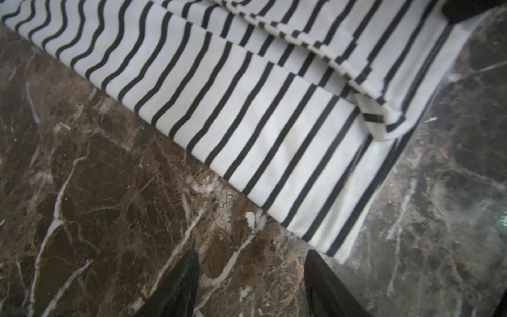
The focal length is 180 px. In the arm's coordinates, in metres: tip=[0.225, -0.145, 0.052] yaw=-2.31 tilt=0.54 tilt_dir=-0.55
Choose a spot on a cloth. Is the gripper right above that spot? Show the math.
Cloth: pixel (291, 89)
Going straight down, the gripper lands at: (258, 229)
Error right in the picture ≈ 0.027 m
Error up in the picture ≈ 0.103 m
Picture right, in the arm's axes = (cos(yaw), sin(yaw)) = (cos(-2.31), sin(-2.31)) = (-0.674, -0.739)
Picture up, in the arm's axes = (-sin(yaw), cos(yaw)) = (0.739, -0.674)
Move = error right · picture right + error up · picture up = 0.027 · (-0.674, -0.739) + 0.103 · (0.739, -0.674) = (0.058, -0.089) m
Target = tip + move = (0.225, -0.145) + (0.058, -0.089) = (0.283, -0.234) m
Length of the move = √(0.058² + (-0.089)²) = 0.106 m
Lined up (within 0.02 m)? 0.106 ≥ 0.02, so no
